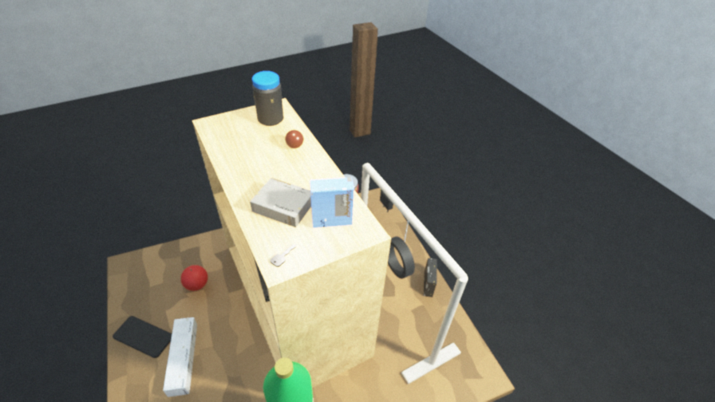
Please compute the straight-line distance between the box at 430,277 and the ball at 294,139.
Approx. 54.7 cm.
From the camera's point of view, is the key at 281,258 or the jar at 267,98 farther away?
The jar.
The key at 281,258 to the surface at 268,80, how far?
Approx. 39.9 cm.
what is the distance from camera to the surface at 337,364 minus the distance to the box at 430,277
Approx. -16.8 cm.
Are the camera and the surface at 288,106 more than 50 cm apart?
Yes.
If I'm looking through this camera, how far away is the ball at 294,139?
Approx. 87.6 cm.
